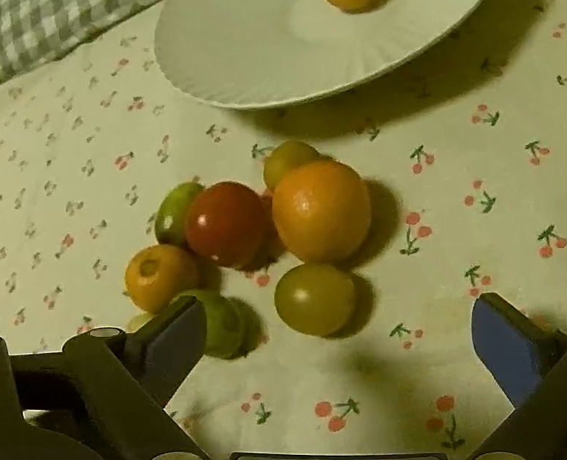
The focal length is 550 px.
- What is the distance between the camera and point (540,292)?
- 7.1 inches
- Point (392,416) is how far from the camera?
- 7.4 inches
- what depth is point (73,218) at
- 13.6 inches
